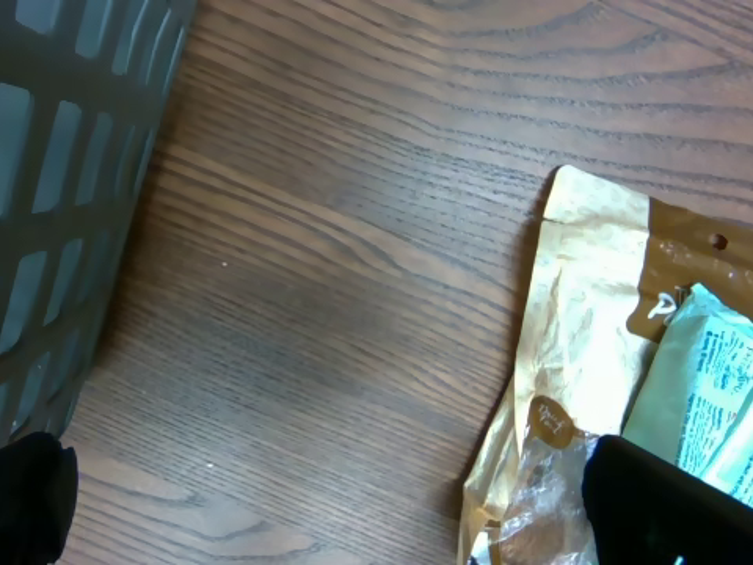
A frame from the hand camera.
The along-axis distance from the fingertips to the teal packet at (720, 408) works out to 8.2 centimeters.
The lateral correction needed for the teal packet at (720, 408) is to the right.
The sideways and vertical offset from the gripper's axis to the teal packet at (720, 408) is 15.7 centimeters right and 5.6 centimeters down.
